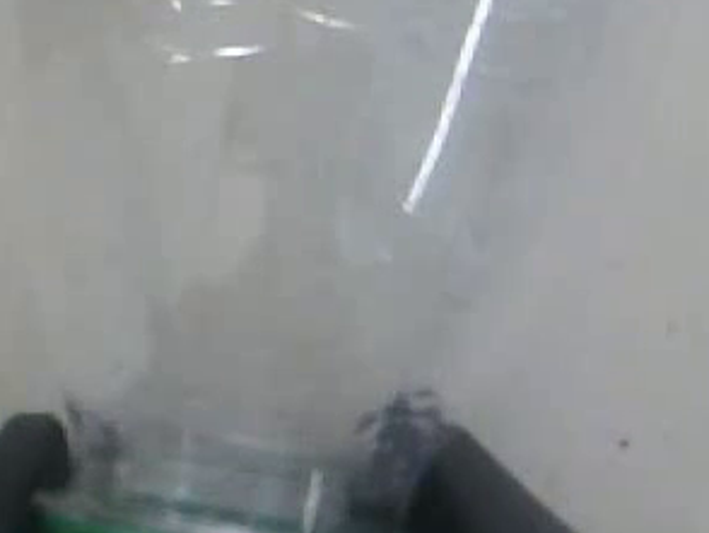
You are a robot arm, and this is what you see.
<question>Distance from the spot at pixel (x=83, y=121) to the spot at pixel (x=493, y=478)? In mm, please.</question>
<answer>My estimate is 67 mm.</answer>
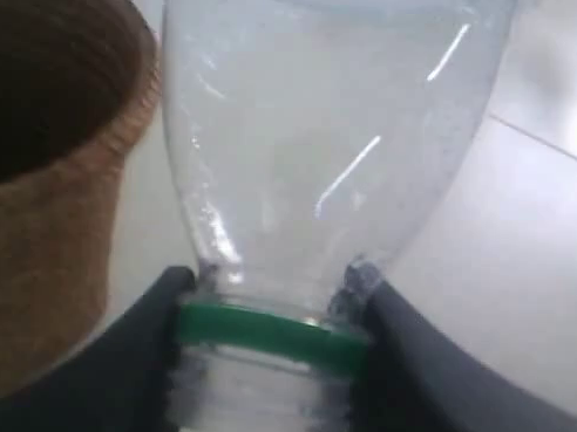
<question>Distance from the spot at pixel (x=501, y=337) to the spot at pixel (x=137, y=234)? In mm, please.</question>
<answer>My estimate is 333 mm.</answer>
